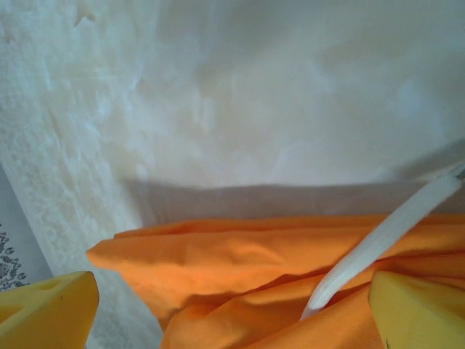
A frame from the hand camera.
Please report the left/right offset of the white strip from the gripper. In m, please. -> Laterally, the white strip lies away from the gripper tips by 0.042 m to the right.
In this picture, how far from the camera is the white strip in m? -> The estimated depth of the white strip from the camera is 0.083 m.
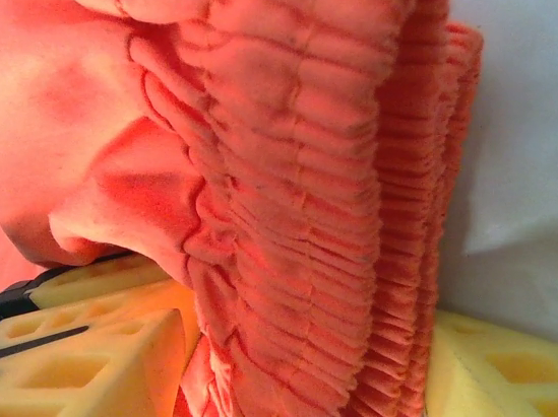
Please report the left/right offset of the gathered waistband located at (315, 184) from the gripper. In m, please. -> Laterally, the gathered waistband located at (315, 184) lies away from the gripper tips by 0.003 m to the right.
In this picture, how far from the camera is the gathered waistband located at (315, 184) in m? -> The estimated depth of the gathered waistband located at (315, 184) from the camera is 0.066 m.
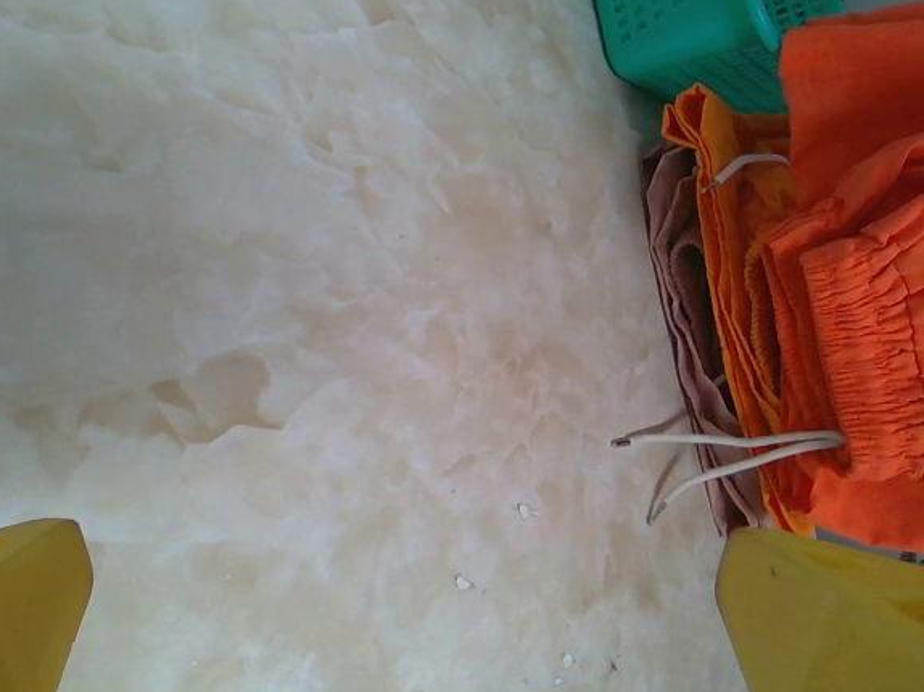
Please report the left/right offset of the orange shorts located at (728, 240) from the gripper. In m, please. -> Laterally, the orange shorts located at (728, 240) lie away from the gripper tips by 0.208 m to the right.
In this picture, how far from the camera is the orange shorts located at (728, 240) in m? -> The estimated depth of the orange shorts located at (728, 240) from the camera is 0.403 m.
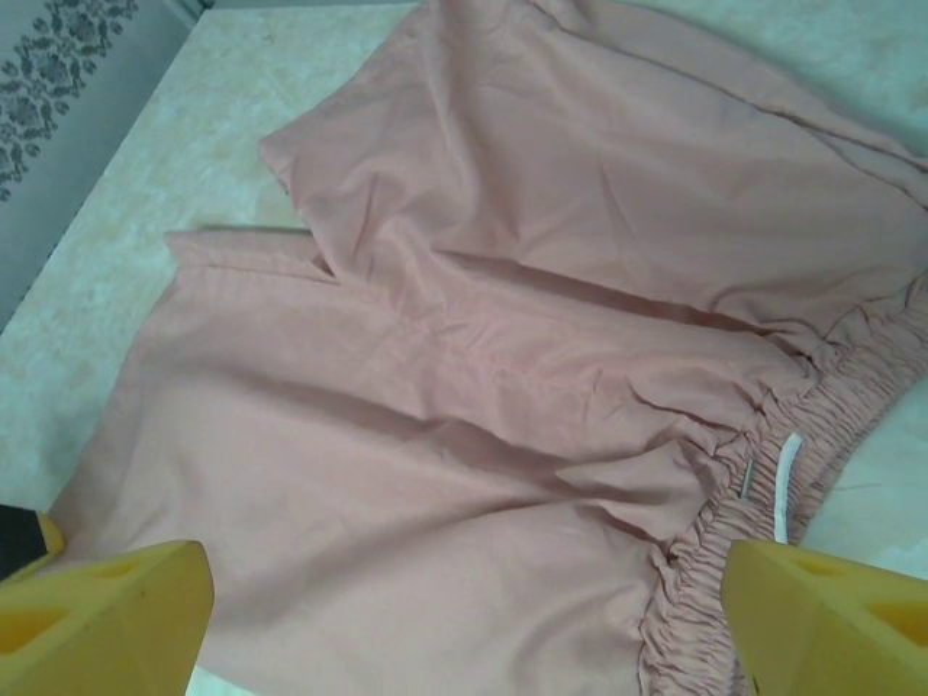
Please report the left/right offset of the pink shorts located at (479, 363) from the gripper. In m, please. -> Laterally, the pink shorts lie away from the gripper tips by 0.010 m to the right.
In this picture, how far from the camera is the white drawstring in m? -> The estimated depth of the white drawstring from the camera is 0.280 m.
